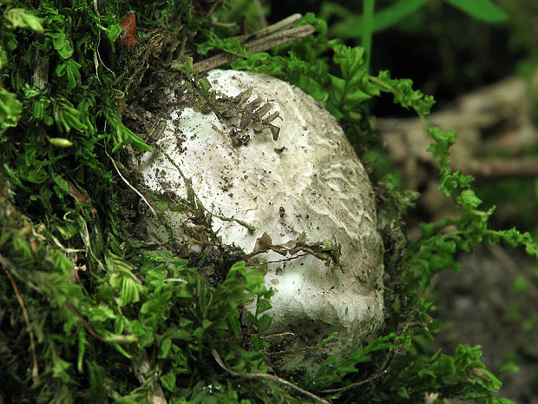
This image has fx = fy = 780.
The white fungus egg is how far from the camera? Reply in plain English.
Roughly 4 inches from the viewpoint.
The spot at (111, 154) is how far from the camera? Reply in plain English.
The depth is 4 inches.
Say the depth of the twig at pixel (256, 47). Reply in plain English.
The camera is 5 inches from the twig at pixel (256, 47).
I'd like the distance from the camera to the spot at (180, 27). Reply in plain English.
Depth: 4 inches.
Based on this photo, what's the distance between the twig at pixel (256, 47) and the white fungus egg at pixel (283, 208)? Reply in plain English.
1 inch or so.
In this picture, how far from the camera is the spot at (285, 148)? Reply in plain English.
Approximately 4 inches.
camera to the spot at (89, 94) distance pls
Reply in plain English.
4 inches or so.
